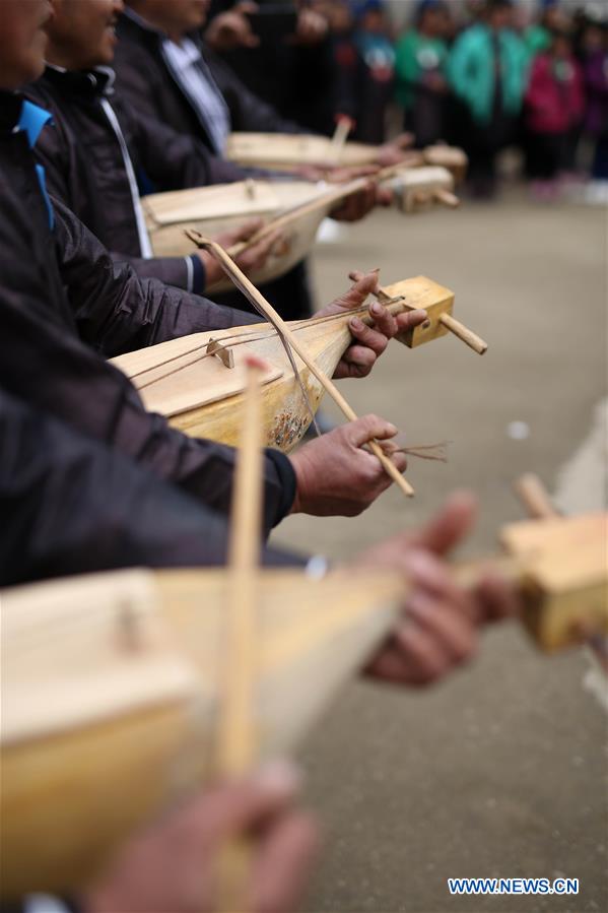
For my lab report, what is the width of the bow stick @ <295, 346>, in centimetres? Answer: About 1.3 centimetres
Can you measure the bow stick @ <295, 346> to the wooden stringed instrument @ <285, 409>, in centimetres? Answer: About 9.3 centimetres
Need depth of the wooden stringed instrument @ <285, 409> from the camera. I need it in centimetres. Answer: About 184.6 centimetres
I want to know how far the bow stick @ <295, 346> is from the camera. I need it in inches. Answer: About 72.2 inches
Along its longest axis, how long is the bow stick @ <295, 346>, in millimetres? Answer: About 510 millimetres
